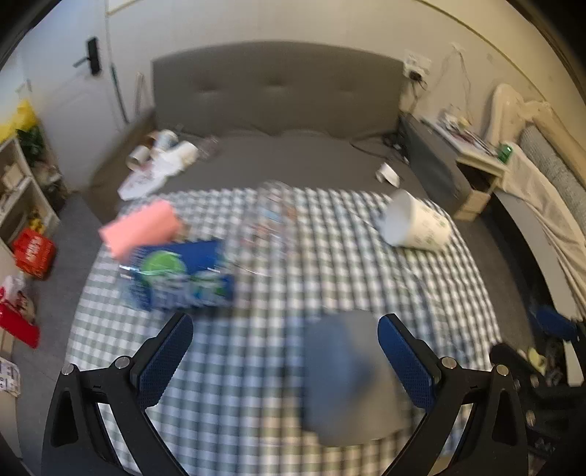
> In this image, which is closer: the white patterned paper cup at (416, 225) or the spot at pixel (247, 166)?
white patterned paper cup at (416, 225)
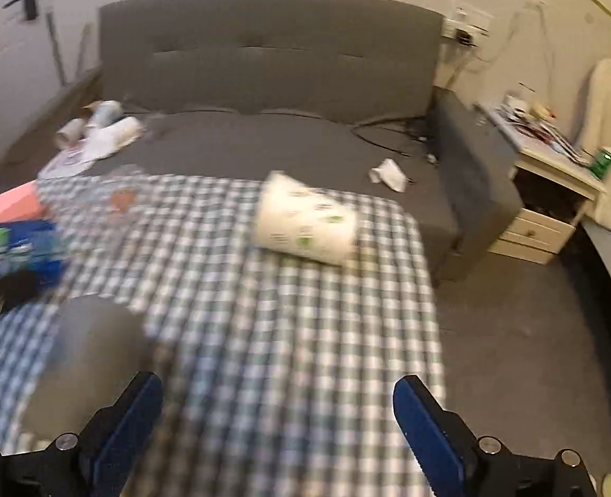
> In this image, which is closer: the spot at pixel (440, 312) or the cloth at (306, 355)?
cloth at (306, 355)
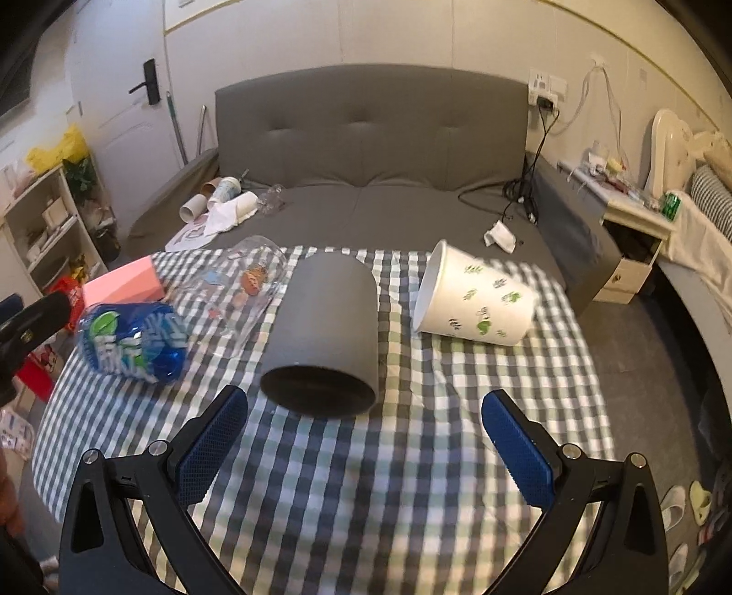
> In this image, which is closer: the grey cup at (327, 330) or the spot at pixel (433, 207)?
grey cup at (327, 330)
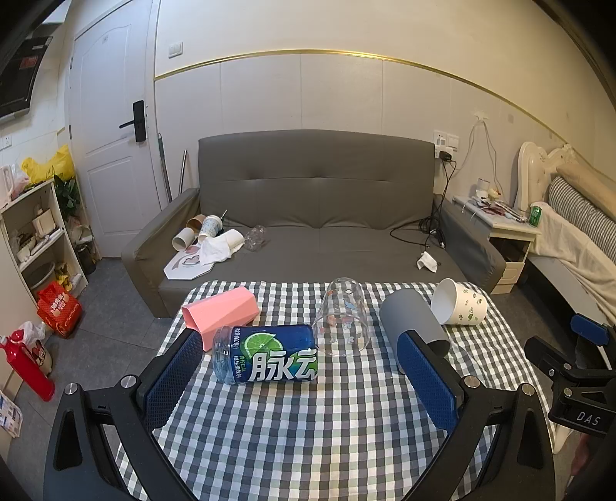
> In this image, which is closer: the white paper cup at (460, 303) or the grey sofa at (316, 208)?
white paper cup
